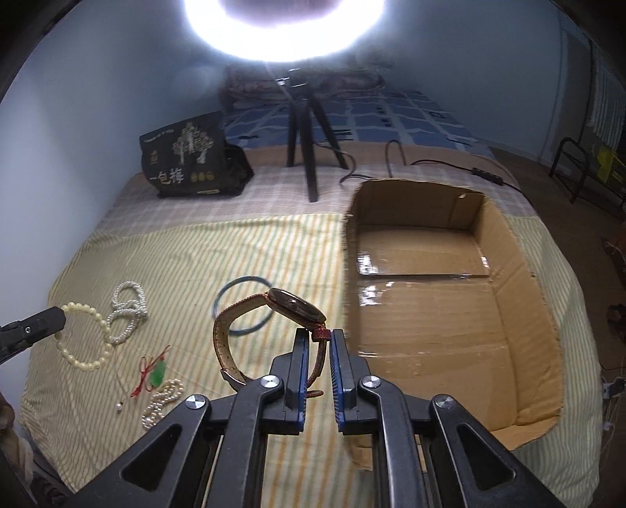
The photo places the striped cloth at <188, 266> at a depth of 28.5 cm.
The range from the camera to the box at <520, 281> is 16.8 cm.
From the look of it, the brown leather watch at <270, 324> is 22.5 cm from the camera.
